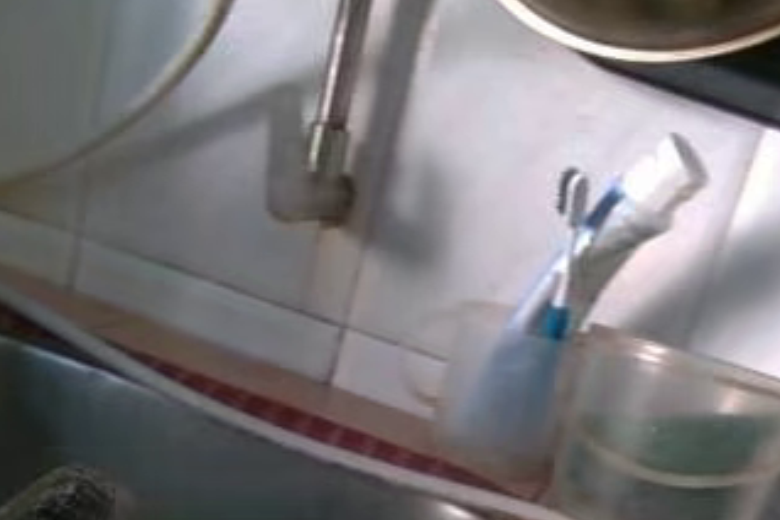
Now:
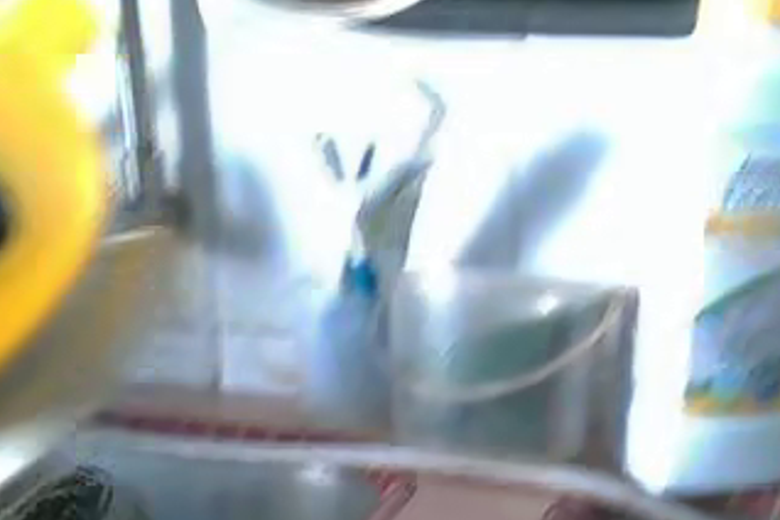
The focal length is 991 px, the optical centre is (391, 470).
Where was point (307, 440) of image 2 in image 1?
[442, 470]
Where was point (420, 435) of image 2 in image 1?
[580, 500]
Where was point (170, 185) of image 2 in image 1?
[347, 167]
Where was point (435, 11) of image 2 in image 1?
[695, 75]
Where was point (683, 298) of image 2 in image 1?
out of view
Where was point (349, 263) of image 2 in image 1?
[546, 304]
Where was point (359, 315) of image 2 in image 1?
[536, 358]
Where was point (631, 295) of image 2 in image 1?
out of view
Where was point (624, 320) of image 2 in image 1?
out of view
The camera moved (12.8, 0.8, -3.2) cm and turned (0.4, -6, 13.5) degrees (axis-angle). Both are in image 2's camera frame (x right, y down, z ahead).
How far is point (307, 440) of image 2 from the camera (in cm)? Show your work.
Same point in image 1: (442, 470)
Lens distortion: small
Without the rotation = (442, 470) rotated by (-0.4, 6, -13.5) degrees = (545, 453)
Parallax in x = 545 − 307 = 238 px
Pixels from centre = 545 − 391 = 154 px
Depth = (focal length × move right − pixels from centre × move ahead) / parallax = (991 × 12.8 − 154 × (-3.2)) / 238 = (12684.8 − (-492.8)) / 238 = 13177.6 / 238 = 55.4 cm
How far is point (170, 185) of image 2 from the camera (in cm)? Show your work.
Same point in image 1: (347, 167)
Lens distortion: small
Without the rotation = (347, 167) rotated by (-0.4, 6, -13.5) degrees = (381, 182)
Parallax in x = 381 − 170 = 211 px
Pixels from centre = 381 − 391 = -10 px
Depth = (focal length × move right − pixels from centre × move ahead) / parallax = (991 × 12.8 − (-10) × (-3.2)) / 211 = (12684.8 − 32) / 211 = 12652.8 / 211 = 60.0 cm
